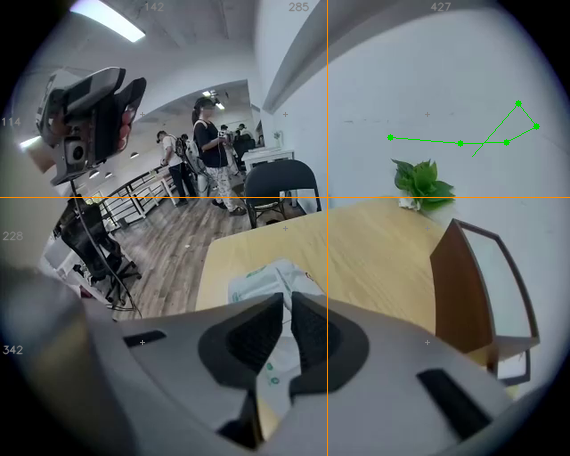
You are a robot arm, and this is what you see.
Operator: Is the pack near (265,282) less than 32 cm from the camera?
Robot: yes
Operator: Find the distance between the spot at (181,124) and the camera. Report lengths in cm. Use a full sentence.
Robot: In this image, the depth of the spot at (181,124) is roughly 294.5 cm.
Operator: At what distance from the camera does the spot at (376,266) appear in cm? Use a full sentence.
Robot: The distance between the camera and the spot at (376,266) comes out to 22.0 cm.
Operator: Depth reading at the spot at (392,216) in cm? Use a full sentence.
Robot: Looking through the camera, the spot at (392,216) is about 32.7 cm away.
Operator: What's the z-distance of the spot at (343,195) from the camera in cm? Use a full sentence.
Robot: From where the picture was taken, the spot at (343,195) is about 76.8 cm away.
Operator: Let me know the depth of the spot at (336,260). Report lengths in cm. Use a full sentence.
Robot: In camera coordinates, the spot at (336,260) has a depth of 24.7 cm.
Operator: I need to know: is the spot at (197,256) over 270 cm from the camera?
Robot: no
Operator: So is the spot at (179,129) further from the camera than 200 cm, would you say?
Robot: yes
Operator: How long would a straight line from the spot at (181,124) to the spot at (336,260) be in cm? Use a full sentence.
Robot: The real-world distance between the spot at (181,124) and the spot at (336,260) is approximately 554.0 cm.
